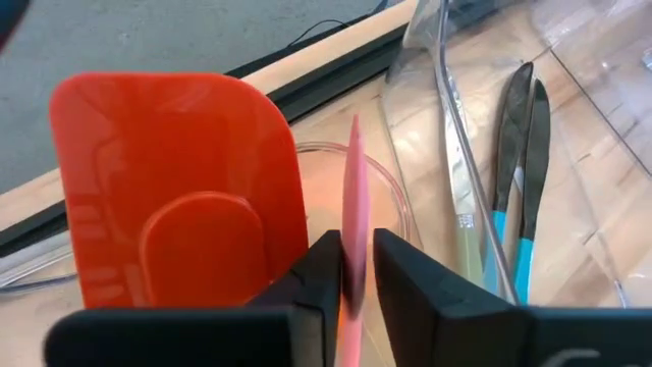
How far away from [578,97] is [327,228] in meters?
0.243

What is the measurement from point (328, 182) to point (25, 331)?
177mm

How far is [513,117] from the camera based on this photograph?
0.253 m

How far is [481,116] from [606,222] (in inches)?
5.01

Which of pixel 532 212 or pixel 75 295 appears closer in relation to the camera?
pixel 75 295

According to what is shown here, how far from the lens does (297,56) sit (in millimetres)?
215

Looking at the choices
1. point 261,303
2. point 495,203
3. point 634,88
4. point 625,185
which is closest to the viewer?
point 261,303

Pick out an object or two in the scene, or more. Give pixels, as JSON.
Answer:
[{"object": "orange spatula blade", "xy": [178, 184]}, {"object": "slim pink utensil", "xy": [356, 194]}]

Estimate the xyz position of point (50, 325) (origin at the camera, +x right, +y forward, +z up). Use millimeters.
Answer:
(-142, 167, -71)

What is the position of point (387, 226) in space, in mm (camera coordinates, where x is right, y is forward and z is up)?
(39, 216, -26)

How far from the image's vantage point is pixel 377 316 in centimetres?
20.0

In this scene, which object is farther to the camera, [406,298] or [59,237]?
[59,237]

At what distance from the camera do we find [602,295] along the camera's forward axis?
236 millimetres

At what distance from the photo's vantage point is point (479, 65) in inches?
10.23

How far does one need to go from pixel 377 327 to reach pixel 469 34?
23.4 cm

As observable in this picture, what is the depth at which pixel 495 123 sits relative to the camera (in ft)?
0.823

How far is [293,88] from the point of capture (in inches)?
8.25

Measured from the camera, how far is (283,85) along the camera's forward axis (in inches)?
8.23
